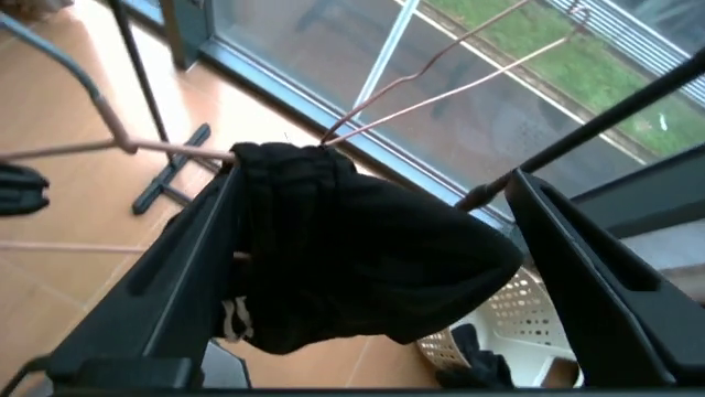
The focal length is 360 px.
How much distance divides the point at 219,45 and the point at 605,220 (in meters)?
1.530

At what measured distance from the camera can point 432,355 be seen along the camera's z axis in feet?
3.792

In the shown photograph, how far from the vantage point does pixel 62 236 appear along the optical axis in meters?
1.093

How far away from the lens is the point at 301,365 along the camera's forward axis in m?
1.168

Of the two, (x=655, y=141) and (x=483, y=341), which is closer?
(x=655, y=141)

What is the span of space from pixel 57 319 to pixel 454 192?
1.456 metres

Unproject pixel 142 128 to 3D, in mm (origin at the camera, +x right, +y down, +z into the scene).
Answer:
(-759, -252, 1290)

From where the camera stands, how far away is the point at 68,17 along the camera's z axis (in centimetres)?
135.0

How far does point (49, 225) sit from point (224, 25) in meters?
0.954

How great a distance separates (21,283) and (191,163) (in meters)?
0.599

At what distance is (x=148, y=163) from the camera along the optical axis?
1.249m

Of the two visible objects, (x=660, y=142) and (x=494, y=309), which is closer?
(x=660, y=142)

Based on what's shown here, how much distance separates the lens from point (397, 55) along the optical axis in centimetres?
123.9

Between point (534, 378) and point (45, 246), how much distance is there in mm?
1554

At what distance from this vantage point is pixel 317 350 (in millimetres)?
1200

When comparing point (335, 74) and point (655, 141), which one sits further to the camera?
point (335, 74)

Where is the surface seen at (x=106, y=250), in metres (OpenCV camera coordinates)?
(-0.770, 0.169, 1.109)

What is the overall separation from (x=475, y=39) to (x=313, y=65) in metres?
0.640

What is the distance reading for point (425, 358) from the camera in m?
1.294

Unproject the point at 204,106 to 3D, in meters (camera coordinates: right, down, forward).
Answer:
(-0.571, -0.356, 1.386)

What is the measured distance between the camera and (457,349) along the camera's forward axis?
1035mm
